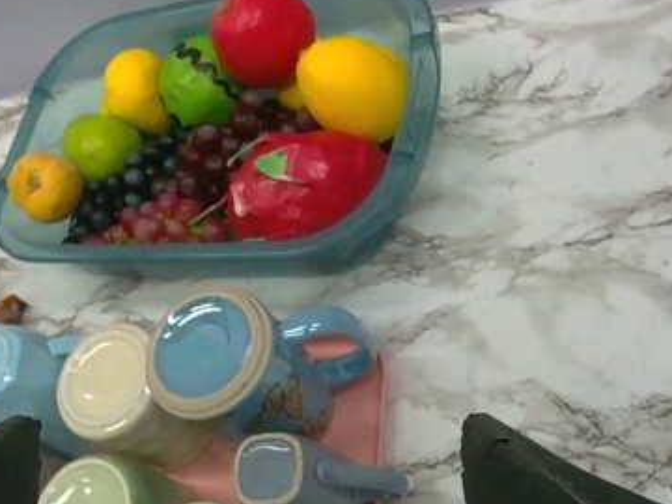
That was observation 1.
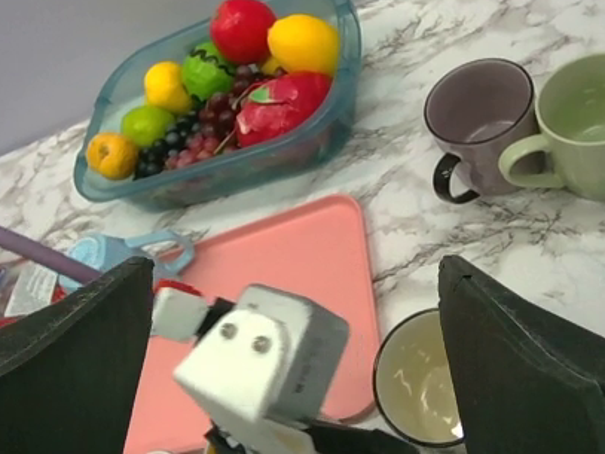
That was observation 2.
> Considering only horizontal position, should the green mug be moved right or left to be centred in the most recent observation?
left
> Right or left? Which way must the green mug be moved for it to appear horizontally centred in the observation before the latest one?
right
